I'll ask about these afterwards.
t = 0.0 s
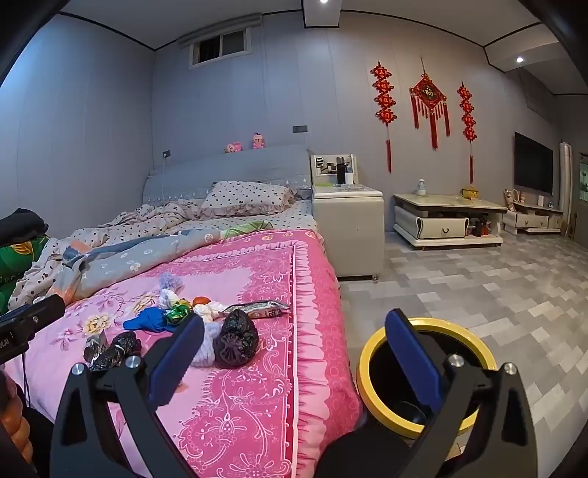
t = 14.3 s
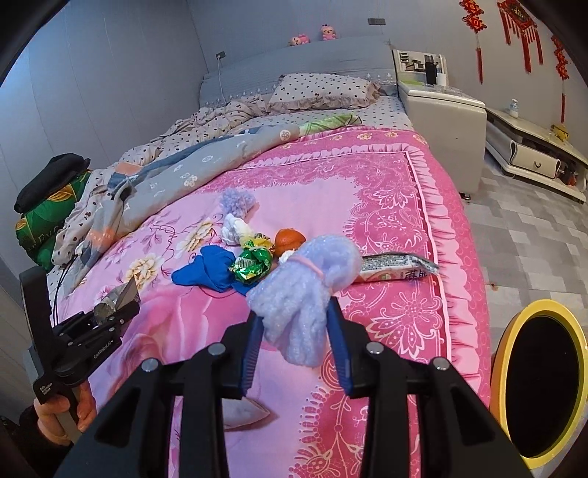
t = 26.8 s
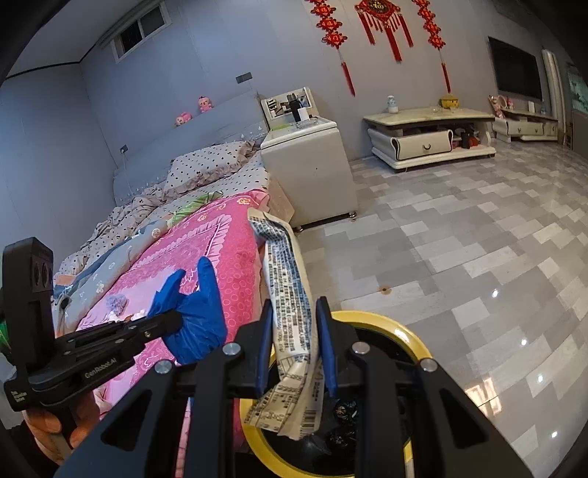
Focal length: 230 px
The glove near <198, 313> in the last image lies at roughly 19cm from the camera.
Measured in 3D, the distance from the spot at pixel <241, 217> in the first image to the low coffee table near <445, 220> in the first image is 185cm.
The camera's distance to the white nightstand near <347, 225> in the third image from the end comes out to 139cm.
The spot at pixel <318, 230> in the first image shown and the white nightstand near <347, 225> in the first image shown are 19cm apart.
